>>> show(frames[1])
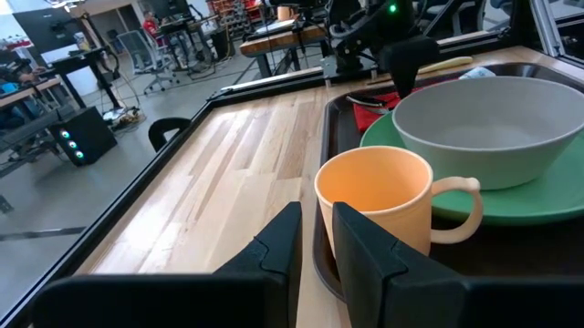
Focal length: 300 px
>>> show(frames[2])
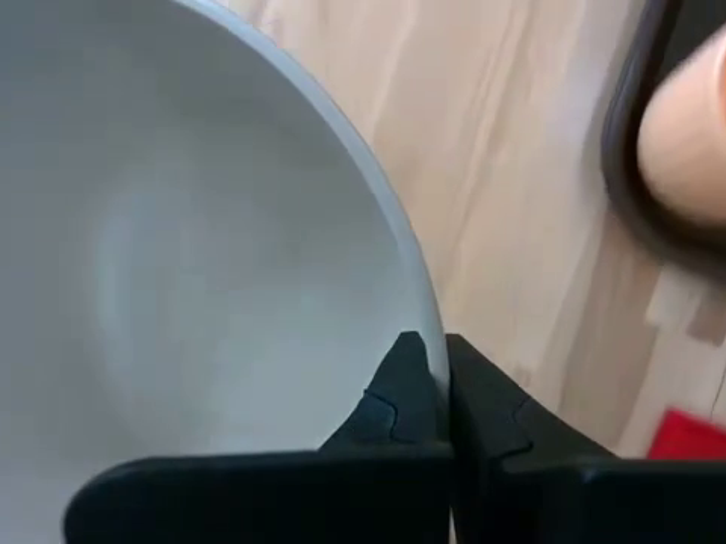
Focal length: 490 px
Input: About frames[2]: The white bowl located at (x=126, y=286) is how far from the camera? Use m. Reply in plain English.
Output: Looks like 0.16 m.
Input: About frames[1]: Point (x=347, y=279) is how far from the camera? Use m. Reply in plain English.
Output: Roughly 0.08 m from the viewpoint.
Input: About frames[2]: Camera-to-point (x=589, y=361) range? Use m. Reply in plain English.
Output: 0.26 m or so.
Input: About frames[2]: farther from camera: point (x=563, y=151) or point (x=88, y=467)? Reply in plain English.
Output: point (x=563, y=151)
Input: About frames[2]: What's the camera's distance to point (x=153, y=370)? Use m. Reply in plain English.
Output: Its depth is about 0.16 m.
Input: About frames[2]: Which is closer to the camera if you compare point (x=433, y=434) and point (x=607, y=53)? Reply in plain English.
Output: point (x=433, y=434)
